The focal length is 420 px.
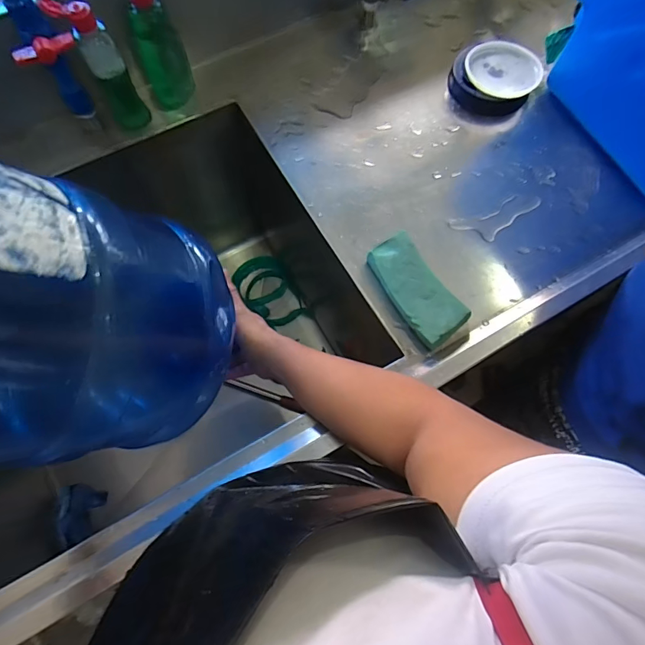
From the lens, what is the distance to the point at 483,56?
2.086 ft

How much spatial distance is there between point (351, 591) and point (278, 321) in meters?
0.737

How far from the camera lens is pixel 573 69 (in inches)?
22.20

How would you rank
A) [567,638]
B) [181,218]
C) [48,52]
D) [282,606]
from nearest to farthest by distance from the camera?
[567,638]
[282,606]
[48,52]
[181,218]

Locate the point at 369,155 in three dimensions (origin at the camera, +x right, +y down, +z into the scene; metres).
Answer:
(0.067, -0.240, 0.607)

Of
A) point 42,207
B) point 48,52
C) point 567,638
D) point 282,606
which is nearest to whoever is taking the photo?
point 567,638

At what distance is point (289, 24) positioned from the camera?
2.294ft

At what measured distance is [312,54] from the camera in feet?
2.202

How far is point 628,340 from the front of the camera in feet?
1.541

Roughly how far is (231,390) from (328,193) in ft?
1.513

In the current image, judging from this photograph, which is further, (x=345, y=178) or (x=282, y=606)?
(x=345, y=178)

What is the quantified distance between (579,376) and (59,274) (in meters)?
0.568

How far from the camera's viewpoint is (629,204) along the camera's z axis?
573 mm

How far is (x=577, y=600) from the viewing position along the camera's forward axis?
143mm

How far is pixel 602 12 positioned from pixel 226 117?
2.117 ft

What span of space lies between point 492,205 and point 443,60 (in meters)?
0.304

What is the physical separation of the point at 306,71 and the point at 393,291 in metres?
0.397

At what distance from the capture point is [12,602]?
42.3 centimetres

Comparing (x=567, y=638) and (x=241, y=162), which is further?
(x=241, y=162)

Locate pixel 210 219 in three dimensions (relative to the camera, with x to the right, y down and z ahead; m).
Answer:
(-0.264, -0.243, 0.998)

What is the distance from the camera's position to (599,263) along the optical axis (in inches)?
21.50

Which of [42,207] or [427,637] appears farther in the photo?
[42,207]

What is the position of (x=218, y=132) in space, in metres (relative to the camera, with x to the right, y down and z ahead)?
(-0.218, -0.398, 0.885)
